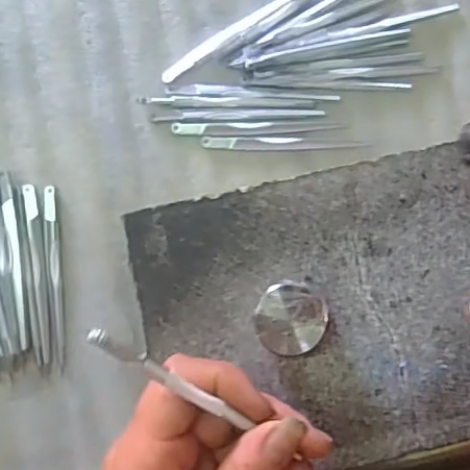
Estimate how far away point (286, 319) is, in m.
0.284
